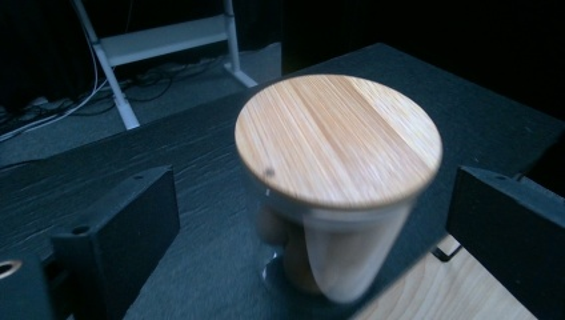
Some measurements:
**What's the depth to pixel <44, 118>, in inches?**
82.4

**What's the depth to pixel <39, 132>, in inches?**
77.3

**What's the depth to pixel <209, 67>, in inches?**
105.5

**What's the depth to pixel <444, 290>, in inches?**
13.8

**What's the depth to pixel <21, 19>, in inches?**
73.8

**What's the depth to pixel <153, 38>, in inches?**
93.8

